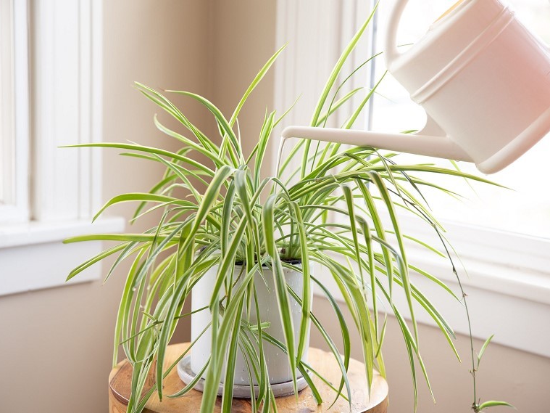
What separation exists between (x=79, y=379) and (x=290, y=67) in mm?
801

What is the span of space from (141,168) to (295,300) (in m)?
0.69

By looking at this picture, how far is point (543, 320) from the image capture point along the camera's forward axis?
110 centimetres

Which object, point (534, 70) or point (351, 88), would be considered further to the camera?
point (351, 88)

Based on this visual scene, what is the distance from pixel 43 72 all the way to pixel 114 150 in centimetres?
22

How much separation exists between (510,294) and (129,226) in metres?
0.79

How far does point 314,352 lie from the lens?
3.59 ft

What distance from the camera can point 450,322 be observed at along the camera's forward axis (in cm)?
120

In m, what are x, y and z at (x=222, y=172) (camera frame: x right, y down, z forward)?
(-0.06, -0.04, 0.75)

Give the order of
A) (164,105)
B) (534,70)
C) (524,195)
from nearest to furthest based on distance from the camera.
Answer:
(534,70), (164,105), (524,195)

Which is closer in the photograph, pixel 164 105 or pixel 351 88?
pixel 164 105

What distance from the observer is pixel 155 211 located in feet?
4.89

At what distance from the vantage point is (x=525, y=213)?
1.22m

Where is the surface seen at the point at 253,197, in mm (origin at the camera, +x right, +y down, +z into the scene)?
(-25, -11, 778)

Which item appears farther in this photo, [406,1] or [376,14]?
[376,14]

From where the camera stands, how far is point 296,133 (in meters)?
0.82

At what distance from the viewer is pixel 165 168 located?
1.49 metres

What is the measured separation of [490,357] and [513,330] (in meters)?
0.07

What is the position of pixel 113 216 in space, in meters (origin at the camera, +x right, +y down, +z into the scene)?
(-0.34, 0.02, 1.40)

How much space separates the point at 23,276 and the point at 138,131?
0.39 meters

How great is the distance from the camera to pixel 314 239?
923 millimetres

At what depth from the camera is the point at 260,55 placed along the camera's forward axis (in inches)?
57.8

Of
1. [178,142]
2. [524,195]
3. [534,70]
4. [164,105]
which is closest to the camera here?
[534,70]
